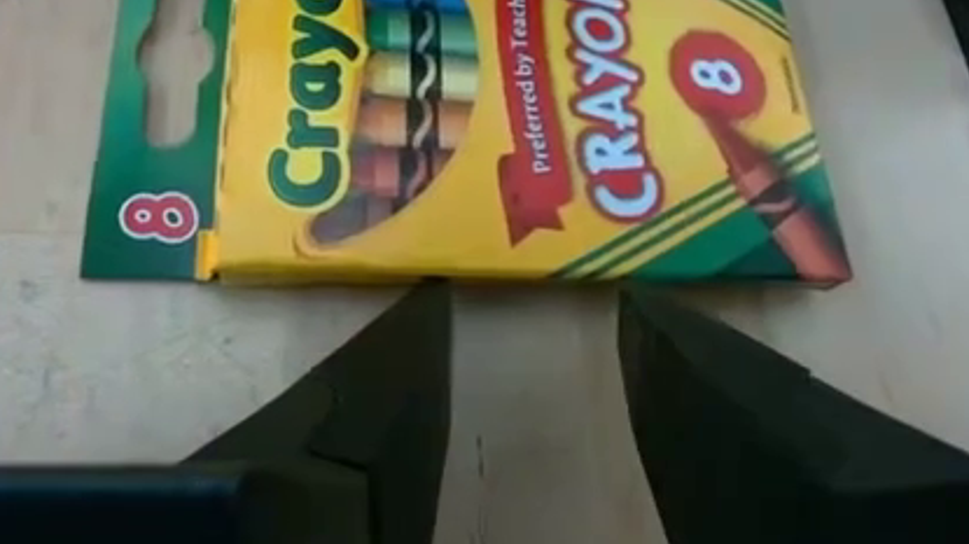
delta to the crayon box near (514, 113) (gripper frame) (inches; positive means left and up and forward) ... (+0, +1, +1)
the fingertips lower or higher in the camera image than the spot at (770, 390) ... higher
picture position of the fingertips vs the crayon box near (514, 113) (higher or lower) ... lower
